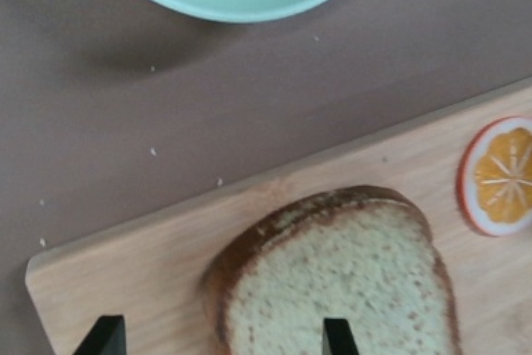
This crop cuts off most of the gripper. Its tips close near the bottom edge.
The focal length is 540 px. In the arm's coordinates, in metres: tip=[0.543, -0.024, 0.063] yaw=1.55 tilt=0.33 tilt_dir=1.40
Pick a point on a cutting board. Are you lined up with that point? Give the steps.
Cutting board: pixel (137, 271)
Going straight down, the gripper lands at: (189, 274)
Error right in the picture ≈ -0.020 m
Error up in the picture ≈ 0.005 m
Picture right, in the arm's axes = (cos(yaw), sin(yaw)) = (cos(1.55), sin(1.55)) = (0.021, 1.000)
Picture up, in the arm's axes = (-sin(yaw), cos(yaw)) = (-1.000, 0.021)
Move = error right × picture right + error up × picture up = -0.020 × (0.021, 1.000) + 0.005 × (-1.000, 0.021) = (-0.005, -0.020) m
Goal = tip + move = (0.543, -0.024) + (-0.005, -0.020) = (0.538, -0.044) m
Distance to move = √((-0.005)² + (-0.020)²) = 0.021 m
Lined up (within 0.02 m)? 0.021 ≥ 0.02, so no
